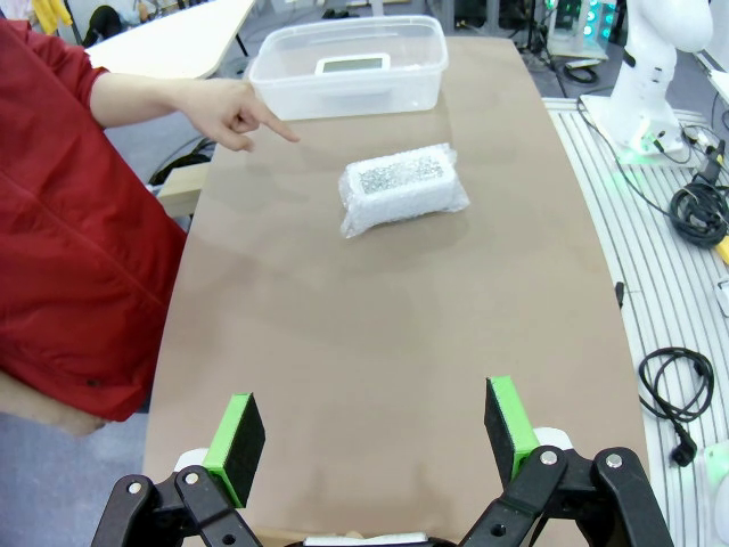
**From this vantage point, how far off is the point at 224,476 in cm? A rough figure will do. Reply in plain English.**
I'd estimate 10 cm.

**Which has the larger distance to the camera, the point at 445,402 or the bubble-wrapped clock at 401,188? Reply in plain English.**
Farther: the bubble-wrapped clock at 401,188

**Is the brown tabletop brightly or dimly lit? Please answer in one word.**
Brightly

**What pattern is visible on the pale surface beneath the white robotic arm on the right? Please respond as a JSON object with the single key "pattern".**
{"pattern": "parallel lines"}

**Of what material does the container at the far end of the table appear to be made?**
Translucent plastic

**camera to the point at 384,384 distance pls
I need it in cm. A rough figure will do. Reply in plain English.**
Maybe 45 cm.

